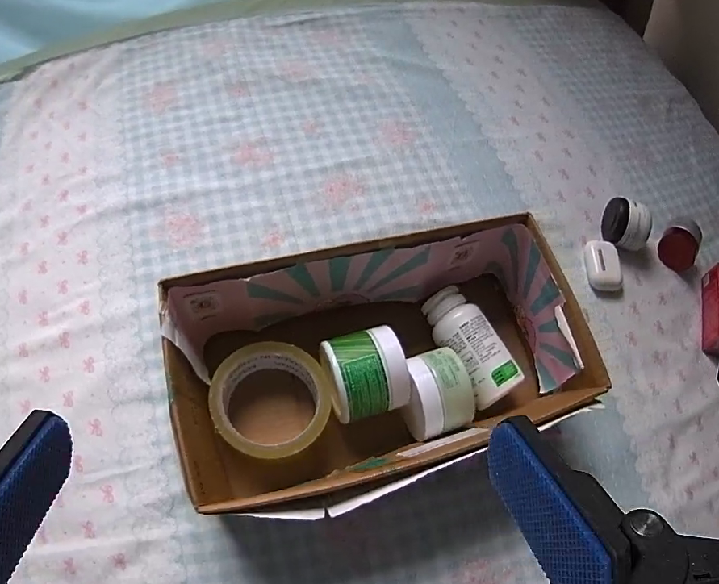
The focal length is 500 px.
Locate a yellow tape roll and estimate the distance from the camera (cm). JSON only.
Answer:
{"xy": [269, 400], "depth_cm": 40.6}

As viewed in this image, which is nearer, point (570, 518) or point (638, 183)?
point (570, 518)

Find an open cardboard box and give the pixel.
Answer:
(257, 493)

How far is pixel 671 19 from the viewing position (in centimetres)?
80.4

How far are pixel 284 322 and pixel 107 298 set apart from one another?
0.568ft

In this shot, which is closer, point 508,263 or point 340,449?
point 340,449

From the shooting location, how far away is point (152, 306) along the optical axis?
431 mm

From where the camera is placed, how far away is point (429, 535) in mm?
371

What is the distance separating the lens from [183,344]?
0.347m

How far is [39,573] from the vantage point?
0.306 meters

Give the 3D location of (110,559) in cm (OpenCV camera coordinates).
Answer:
(-19.4, 22.3, 32.6)

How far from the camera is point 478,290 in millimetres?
477

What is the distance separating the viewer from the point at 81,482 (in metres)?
0.351

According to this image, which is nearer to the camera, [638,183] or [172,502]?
[172,502]

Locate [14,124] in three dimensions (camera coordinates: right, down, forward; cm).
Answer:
(-44.8, -22.3, 51.3)

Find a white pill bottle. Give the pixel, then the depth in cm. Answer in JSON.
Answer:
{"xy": [472, 348], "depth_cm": 40.1}

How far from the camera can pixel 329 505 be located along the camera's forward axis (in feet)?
0.984

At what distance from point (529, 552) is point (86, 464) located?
0.387 meters

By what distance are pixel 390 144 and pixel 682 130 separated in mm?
497

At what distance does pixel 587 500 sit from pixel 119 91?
0.657m

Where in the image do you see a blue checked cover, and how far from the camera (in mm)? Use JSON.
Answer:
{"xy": [39, 235], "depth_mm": 450}
